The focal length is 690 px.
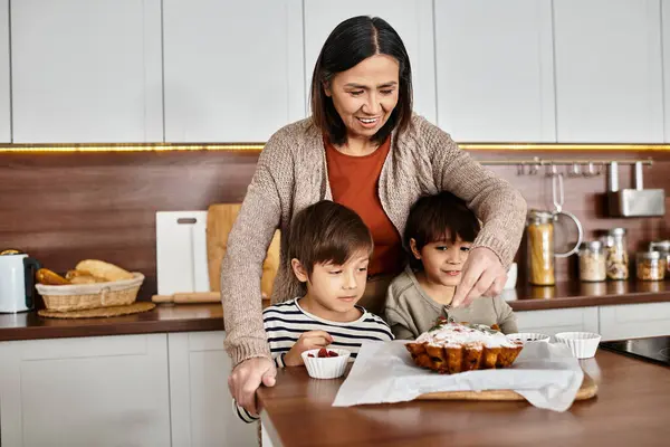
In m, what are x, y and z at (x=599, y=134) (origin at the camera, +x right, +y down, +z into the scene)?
(1.00, -0.34, 2.60)

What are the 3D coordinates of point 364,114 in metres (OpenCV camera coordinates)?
(0.06, -0.21, 1.34)

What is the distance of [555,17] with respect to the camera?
8.35 feet

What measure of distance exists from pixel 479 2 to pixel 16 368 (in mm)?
1918

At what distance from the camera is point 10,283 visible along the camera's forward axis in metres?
2.16

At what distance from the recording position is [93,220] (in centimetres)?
242

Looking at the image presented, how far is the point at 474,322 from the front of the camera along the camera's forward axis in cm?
161

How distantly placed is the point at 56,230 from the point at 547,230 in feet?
5.89

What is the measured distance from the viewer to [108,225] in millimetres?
2432

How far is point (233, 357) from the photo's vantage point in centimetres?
111

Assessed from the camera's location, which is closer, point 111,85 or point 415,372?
point 415,372

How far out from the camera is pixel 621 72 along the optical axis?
8.58ft

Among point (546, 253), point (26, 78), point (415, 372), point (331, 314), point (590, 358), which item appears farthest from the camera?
point (546, 253)

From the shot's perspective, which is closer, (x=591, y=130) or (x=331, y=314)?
(x=331, y=314)

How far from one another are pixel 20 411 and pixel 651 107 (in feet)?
7.97

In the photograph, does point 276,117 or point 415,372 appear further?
point 276,117

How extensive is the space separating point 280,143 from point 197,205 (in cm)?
108

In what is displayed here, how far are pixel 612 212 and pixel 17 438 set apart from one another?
7.65 feet

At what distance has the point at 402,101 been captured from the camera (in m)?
1.45

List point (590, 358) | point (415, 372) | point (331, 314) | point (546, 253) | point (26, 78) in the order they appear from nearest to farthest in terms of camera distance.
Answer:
point (415, 372), point (590, 358), point (331, 314), point (26, 78), point (546, 253)

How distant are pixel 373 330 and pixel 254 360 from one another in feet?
1.55

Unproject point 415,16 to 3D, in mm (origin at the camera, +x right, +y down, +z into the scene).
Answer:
(285, -729, 2416)

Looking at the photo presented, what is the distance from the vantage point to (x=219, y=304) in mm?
2283
